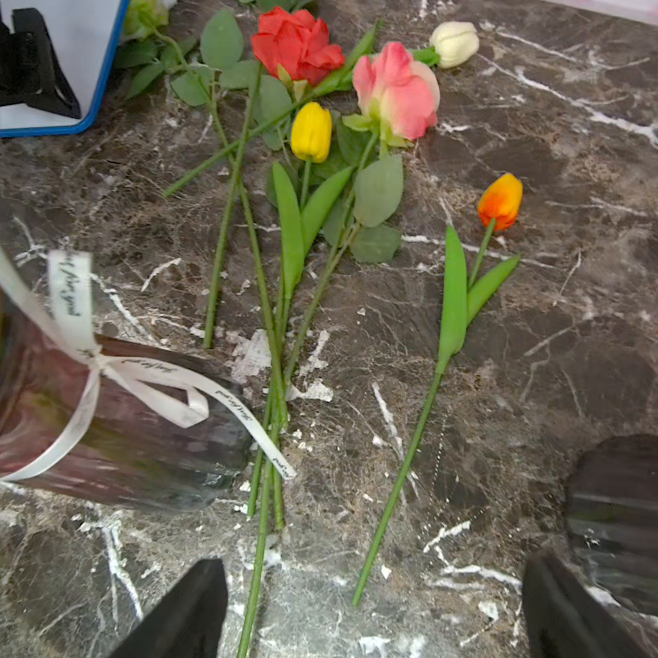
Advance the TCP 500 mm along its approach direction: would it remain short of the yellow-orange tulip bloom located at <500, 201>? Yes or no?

no

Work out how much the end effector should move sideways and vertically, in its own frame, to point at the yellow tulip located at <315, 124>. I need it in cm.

The in-plane displacement from the gripper axis to the yellow tulip located at <315, 124> amounts to 4.8 cm to the left and 8.9 cm up.

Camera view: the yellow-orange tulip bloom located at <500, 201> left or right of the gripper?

My answer: right.

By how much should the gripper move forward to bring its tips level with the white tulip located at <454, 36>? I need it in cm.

Approximately 40.6 cm.

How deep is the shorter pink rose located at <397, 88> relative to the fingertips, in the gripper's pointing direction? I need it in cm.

It's 34.6 cm.

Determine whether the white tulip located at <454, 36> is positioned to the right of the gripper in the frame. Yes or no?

yes

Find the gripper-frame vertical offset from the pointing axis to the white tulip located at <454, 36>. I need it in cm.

The up/down offset of the white tulip located at <454, 36> from the tool axis, in gripper coordinates, is 15.8 cm up.

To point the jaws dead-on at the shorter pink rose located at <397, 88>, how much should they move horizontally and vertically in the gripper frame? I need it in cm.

You'd move 2.3 cm to the right and 11.5 cm up.

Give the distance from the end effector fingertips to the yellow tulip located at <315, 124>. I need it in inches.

14.0 in.

